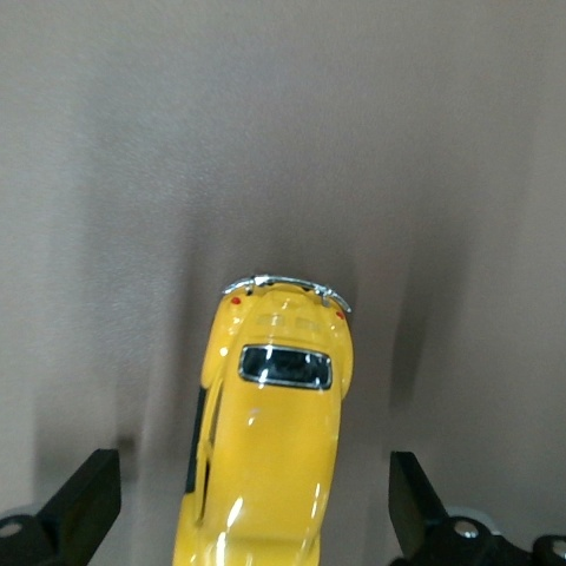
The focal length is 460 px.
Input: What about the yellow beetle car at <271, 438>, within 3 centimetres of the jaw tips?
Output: No
